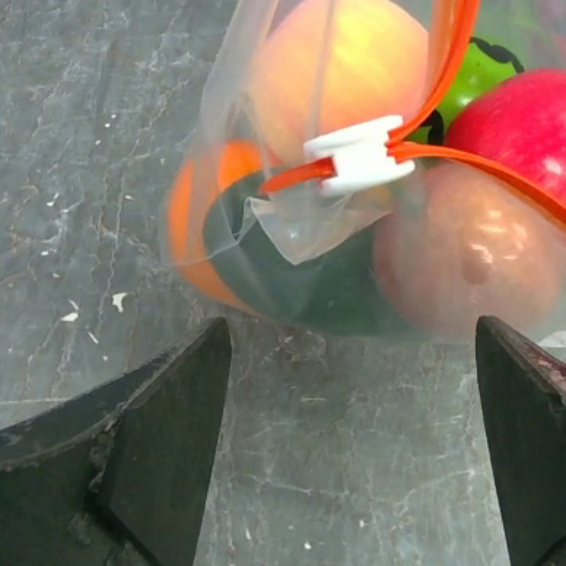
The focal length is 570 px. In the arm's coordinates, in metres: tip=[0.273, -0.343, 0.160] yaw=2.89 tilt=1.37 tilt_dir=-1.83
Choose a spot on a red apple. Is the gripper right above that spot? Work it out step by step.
Red apple: at (546, 124)
Going straight down, the gripper lands at: (347, 435)
Error right in the picture ≈ 0.073 m
Error up in the picture ≈ 0.087 m
Picture right, in the arm's axes = (cos(yaw), sin(yaw)) = (cos(2.89), sin(2.89)) = (-0.969, 0.249)
Picture up, in the arm's axes = (-sin(yaw), cos(yaw)) = (-0.249, -0.969)
Move = error right × picture right + error up × picture up = 0.073 × (-0.969, 0.249) + 0.087 × (-0.249, -0.969) = (-0.092, -0.066) m
Goal = tip + move = (0.273, -0.343) + (-0.092, -0.066) = (0.181, -0.409) m
Distance to move = √((-0.092)² + (-0.066)²) = 0.113 m
Lined up (within 0.02 m)? 0.113 ≥ 0.02, so no
